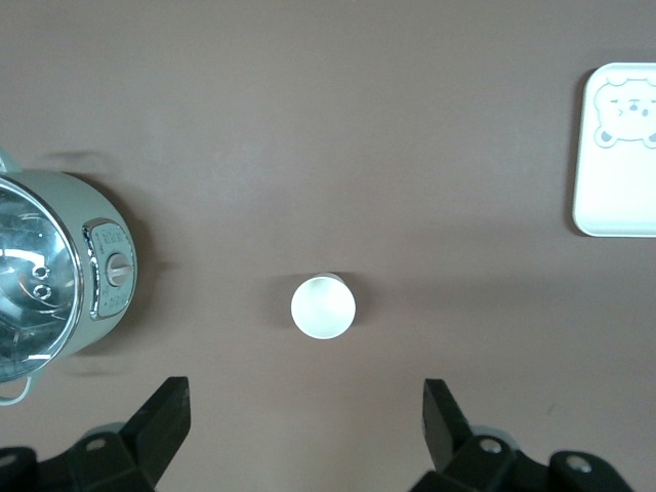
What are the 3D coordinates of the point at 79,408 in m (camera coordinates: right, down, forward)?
(-0.380, 0.238, 0.594)

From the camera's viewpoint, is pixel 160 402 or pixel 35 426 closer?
pixel 160 402

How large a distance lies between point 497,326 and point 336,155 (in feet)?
1.078

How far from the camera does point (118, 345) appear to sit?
57.9 centimetres

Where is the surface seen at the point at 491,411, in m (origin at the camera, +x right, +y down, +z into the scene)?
(0.234, 0.235, 0.576)

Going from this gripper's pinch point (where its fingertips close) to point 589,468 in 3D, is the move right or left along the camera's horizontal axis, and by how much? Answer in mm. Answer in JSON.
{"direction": "right", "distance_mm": 71}

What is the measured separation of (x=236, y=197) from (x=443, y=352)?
0.364m

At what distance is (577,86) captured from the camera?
0.516 m

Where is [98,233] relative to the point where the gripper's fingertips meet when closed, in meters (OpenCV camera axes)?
(-0.263, -0.083, 0.300)

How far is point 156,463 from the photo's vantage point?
0.124 m

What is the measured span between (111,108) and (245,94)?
0.606 feet

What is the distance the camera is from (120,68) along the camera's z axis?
527 millimetres

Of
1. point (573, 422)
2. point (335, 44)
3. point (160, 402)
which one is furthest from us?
point (573, 422)

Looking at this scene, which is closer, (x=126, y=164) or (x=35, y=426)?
(x=126, y=164)

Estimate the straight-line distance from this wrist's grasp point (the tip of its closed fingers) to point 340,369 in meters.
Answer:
0.425

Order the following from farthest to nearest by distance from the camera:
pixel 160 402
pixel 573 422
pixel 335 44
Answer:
pixel 573 422 → pixel 335 44 → pixel 160 402

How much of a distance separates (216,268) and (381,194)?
9.92 inches

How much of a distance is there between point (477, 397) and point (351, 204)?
33.3 centimetres

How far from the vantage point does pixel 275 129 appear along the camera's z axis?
0.532 m

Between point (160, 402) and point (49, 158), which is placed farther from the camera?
point (49, 158)

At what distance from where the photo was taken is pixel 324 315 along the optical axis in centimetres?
49.3

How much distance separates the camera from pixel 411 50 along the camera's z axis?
0.515 metres

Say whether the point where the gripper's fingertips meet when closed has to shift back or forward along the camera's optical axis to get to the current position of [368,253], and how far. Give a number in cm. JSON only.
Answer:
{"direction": "forward", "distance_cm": 38.7}

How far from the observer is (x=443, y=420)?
12.0cm

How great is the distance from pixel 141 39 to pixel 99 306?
351 millimetres

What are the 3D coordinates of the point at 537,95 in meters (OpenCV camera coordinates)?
(0.271, -0.203, 0.518)

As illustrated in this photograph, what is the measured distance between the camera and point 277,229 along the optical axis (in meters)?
0.550
